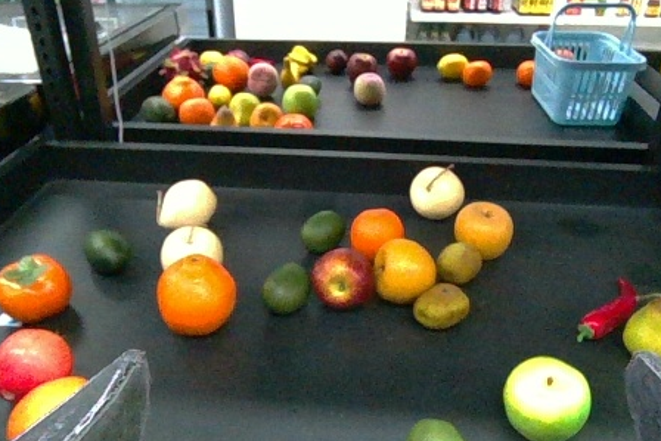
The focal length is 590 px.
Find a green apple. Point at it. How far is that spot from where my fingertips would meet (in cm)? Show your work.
Where the fingertips would meet: pixel (381, 373), depth ~ 10.0 cm
Green apple: pixel (546, 393), depth ~ 57.3 cm
Ahead = object depth - fingertip depth = 57.3 - 10.0 = 47.3 cm
Right of the fingertips ~ 19.9 cm
Down from the fingertips ~ 12.6 cm
Total distance = sqrt(ahead**2 + right**2 + down**2) = sqrt(47.3**2 + 19.9**2 + 12.6**2) = 52.8 cm
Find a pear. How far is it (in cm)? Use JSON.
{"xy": [657, 329], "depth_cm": 66.2}
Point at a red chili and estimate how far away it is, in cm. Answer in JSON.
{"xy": [611, 314], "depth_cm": 73.7}
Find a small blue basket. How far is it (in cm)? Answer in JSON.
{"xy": [582, 90], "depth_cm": 139.7}
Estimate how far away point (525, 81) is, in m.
1.699
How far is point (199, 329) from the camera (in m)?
0.704
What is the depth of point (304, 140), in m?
1.146
